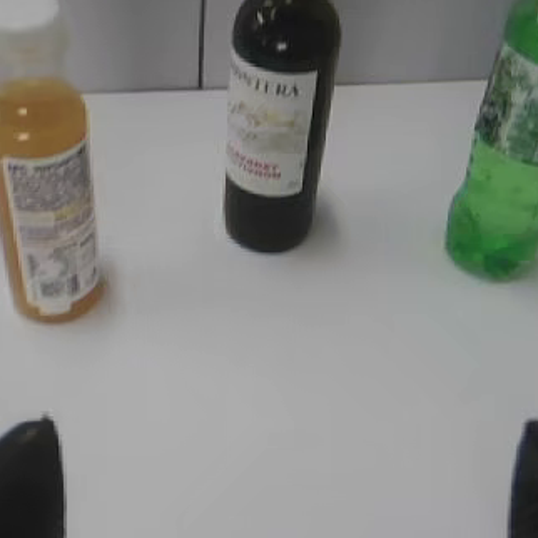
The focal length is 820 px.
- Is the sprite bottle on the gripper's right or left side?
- Right, judging by the image.
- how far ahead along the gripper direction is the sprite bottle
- 32.8 centimeters in the pointing direction.
